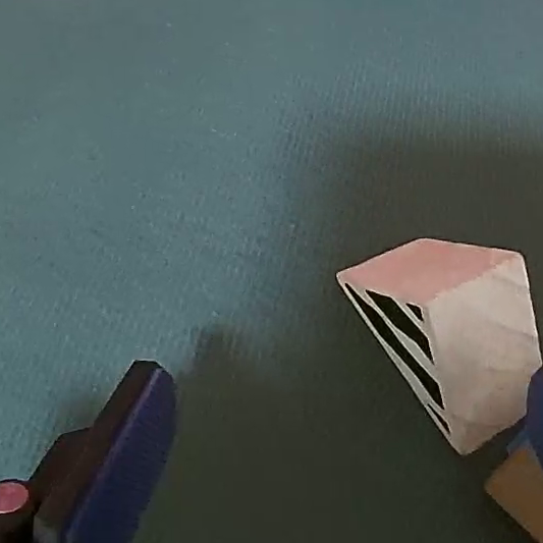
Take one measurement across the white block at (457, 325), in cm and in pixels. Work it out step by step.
Physical size ≈ 3.7 cm
Edges: (398, 368), (527, 277)
Size in pixels = sqrt((527 - 398)^2 + (368 - 277)^2) = 158 px
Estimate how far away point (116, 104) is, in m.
0.195
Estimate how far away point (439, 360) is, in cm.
13.3
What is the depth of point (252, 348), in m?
0.148
